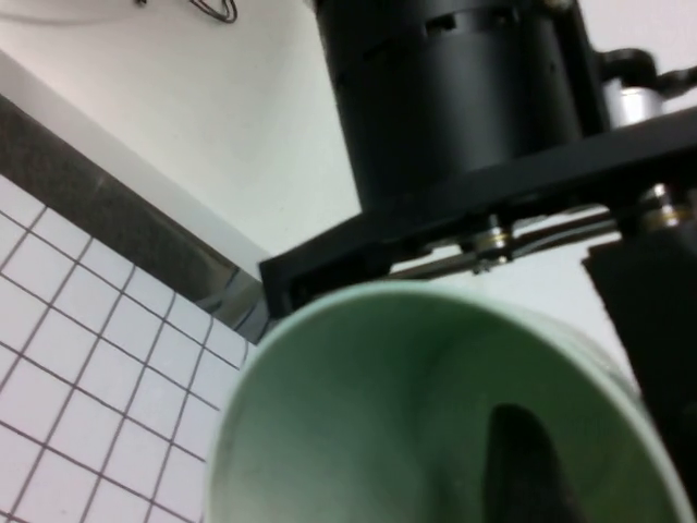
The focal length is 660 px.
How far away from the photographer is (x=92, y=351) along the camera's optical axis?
0.46 meters

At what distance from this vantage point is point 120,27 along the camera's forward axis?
546 millimetres

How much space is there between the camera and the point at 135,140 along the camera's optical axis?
51.6cm

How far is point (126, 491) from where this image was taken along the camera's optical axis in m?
0.42

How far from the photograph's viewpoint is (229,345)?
1.823 ft

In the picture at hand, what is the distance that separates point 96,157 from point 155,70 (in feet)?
0.32

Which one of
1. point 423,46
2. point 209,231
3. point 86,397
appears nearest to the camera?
point 423,46

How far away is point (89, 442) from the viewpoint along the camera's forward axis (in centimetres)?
41.6

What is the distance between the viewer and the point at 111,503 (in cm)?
40.5

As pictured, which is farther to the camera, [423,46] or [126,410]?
[126,410]

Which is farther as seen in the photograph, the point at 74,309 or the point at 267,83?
the point at 267,83

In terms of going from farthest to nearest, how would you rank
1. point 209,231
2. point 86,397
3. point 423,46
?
point 209,231 > point 86,397 > point 423,46

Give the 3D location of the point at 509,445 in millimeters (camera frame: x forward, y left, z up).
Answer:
(97, -25, -26)

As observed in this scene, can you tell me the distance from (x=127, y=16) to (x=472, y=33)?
0.49 meters

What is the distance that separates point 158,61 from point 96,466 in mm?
334

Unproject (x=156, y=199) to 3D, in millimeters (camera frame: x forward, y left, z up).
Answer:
(536, 149, 56)

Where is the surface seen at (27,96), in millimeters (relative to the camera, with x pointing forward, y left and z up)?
(487, 229, 127)

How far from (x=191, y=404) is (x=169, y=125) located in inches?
9.00

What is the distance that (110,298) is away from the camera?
19.42 inches

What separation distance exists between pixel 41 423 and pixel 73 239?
15.2cm

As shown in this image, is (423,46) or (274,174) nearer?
(423,46)

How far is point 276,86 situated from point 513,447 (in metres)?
0.60

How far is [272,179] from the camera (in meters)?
0.60
